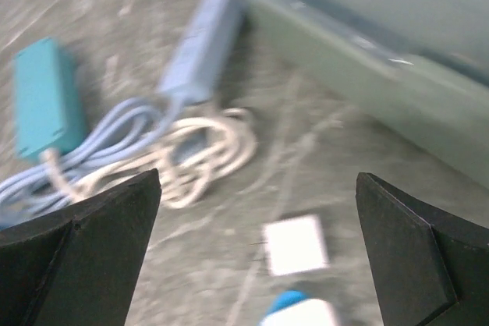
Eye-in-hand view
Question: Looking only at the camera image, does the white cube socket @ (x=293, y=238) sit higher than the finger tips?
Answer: No

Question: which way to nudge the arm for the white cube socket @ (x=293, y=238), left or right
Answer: Right

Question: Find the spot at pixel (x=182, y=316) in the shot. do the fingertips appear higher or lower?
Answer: Higher

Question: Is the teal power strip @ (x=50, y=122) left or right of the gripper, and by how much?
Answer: Left by 20.5 centimeters

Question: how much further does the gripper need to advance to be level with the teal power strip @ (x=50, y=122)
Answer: 13.4 centimeters

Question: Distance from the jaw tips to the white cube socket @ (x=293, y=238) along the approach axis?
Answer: 2.9 centimeters

